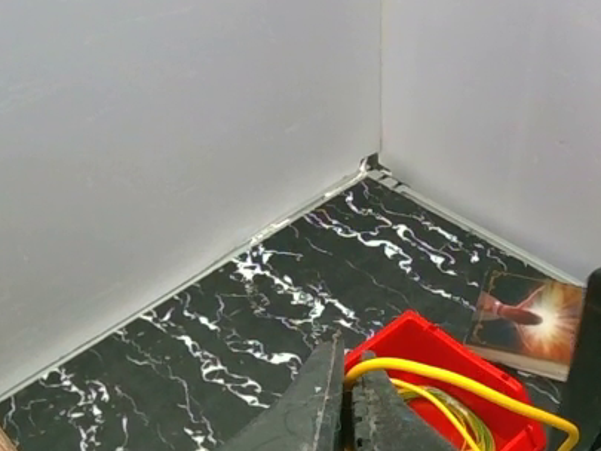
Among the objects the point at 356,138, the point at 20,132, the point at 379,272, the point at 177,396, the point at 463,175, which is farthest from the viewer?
the point at 356,138

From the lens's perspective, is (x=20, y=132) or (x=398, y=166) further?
(x=398, y=166)

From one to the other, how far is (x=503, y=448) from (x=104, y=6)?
0.556m

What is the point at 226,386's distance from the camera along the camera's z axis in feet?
2.260

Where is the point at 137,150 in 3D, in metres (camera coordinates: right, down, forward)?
(-0.177, -0.080, 0.731)

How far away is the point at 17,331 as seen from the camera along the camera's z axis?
2.351 ft

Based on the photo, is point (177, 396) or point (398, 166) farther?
point (398, 166)

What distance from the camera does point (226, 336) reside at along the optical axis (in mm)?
747

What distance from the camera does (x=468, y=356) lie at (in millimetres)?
592

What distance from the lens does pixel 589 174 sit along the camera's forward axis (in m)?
0.720

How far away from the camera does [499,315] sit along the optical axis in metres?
0.714

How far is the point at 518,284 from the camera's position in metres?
0.758

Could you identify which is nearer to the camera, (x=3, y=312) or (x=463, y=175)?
(x=3, y=312)

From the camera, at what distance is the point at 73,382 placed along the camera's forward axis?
715mm

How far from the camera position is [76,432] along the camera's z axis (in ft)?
2.173

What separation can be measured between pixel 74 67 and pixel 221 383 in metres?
0.350

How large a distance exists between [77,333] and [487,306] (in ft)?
1.567

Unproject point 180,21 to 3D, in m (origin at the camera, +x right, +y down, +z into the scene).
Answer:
(-0.123, -0.211, 0.701)

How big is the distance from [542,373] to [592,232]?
20.3 cm

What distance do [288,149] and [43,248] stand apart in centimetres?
33.5

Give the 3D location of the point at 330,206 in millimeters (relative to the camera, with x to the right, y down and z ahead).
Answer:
(44, -25, 923)

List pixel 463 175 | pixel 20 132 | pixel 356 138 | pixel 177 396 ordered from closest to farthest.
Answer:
pixel 20 132
pixel 177 396
pixel 463 175
pixel 356 138

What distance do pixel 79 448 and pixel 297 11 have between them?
547mm
